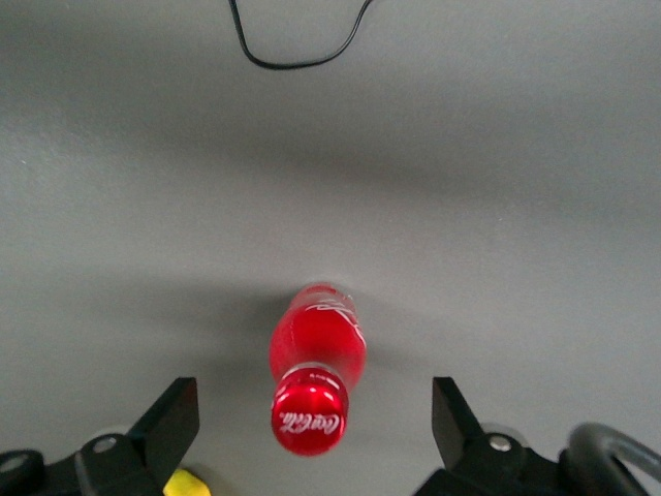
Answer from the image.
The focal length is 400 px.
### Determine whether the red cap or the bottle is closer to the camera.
the red cap

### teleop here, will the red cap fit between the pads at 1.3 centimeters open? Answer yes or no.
no

